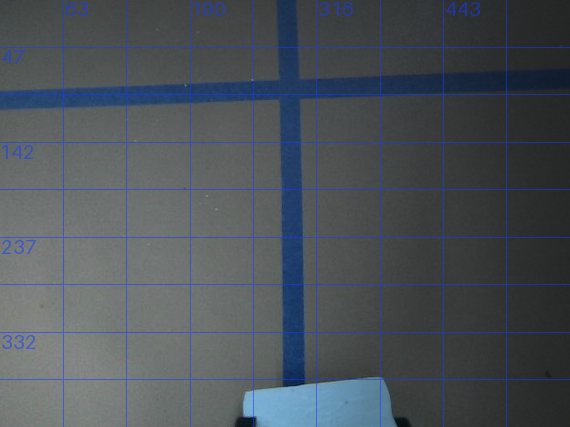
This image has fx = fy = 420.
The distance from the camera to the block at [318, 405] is 0.169 m.
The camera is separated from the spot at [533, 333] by 0.190 m.
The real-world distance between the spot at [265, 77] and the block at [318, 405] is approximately 0.151 m.
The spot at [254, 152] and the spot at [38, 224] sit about 0.112 m from each other.
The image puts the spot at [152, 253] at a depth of 0.202 m.
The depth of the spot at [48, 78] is 0.213 m.
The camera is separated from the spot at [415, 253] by 0.196 m.
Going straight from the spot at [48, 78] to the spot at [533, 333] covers 0.265 m.
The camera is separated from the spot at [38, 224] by 0.207 m.
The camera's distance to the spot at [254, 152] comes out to 0.204 m.
